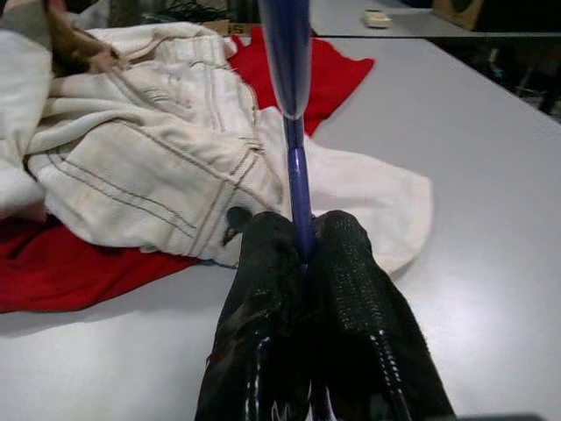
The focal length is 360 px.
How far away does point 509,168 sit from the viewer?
34.2cm

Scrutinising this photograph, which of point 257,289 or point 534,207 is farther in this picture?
point 534,207

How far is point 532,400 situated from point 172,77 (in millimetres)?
290

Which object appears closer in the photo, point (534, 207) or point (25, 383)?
point (25, 383)

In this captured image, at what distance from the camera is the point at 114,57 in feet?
0.852

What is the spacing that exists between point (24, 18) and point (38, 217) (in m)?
0.114

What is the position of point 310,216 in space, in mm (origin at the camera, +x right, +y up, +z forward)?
(7, -3, 86)

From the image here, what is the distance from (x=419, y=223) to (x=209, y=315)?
0.155 metres

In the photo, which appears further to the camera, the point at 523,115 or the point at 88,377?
the point at 523,115

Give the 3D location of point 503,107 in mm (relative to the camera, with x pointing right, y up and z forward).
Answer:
(292, 129, 467)

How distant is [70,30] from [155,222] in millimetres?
150

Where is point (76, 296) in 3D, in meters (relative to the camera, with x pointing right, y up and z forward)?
(-0.109, -0.049, 0.191)

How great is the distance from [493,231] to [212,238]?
208 millimetres

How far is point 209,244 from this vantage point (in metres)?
0.186

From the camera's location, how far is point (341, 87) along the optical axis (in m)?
0.436

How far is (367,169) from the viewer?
0.292 meters

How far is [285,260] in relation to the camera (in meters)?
0.073

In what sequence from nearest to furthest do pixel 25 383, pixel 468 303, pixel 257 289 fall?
pixel 257 289 < pixel 25 383 < pixel 468 303

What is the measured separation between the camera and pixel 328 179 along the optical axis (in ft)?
0.889

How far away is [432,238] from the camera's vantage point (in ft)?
0.815

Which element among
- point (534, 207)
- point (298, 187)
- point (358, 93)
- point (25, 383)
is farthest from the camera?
point (358, 93)

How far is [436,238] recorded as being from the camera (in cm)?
24.9

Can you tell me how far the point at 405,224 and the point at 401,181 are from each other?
54mm
